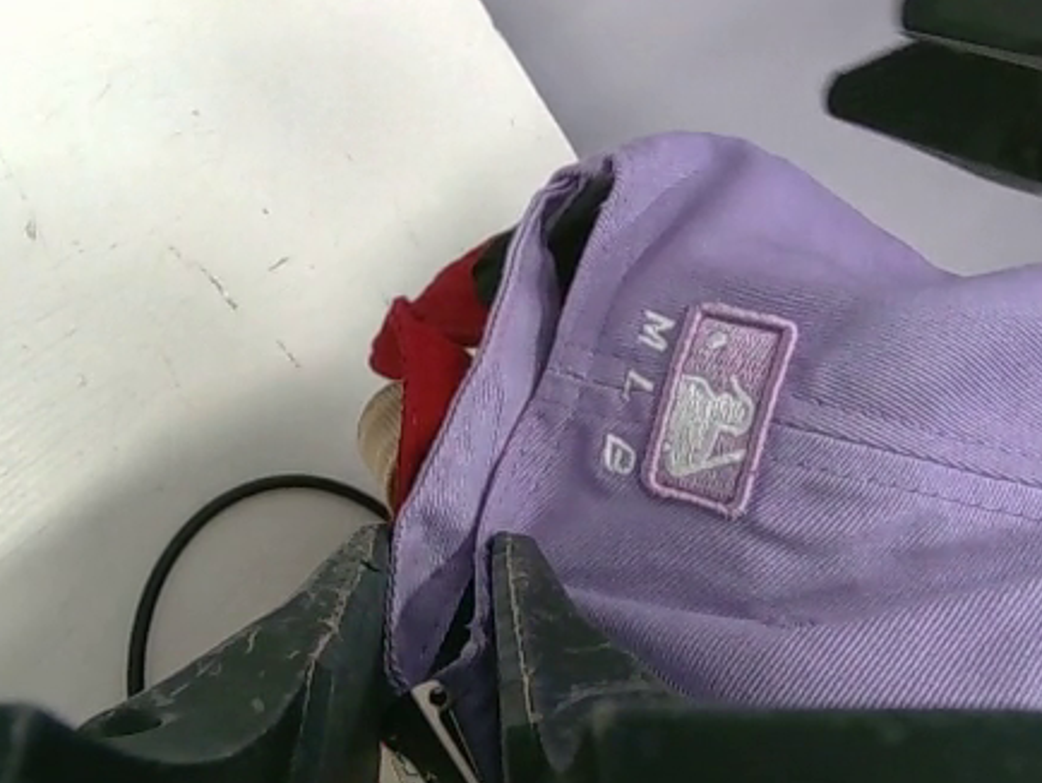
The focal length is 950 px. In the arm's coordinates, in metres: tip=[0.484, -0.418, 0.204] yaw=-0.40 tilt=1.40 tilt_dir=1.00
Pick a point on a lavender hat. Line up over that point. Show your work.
Lavender hat: at (836, 474)
Spot straight below the gripper: (22, 700)
Gap right in the image: about 0.026 m
Gap up in the image: about 0.005 m
Image right, in the arm's axes = (cos(yaw), sin(yaw)) = (cos(-0.40), sin(-0.40)) = (0.921, -0.389)
Image up, in the arm's axes = (-sin(yaw), cos(yaw)) = (0.389, 0.921)
Move = gap right * image right + gap up * image up = 0.026 * (0.921, -0.389) + 0.005 * (0.389, 0.921) = (0.026, -0.006) m
New position = tip + move = (0.484, -0.418) + (0.026, -0.006) = (0.510, -0.424) m
Distance to move = sqrt(0.026^2 + (-0.006)^2) = 0.027 m
Lined up before the move (within 0.02 m)? 0.027 >= 0.02, so no
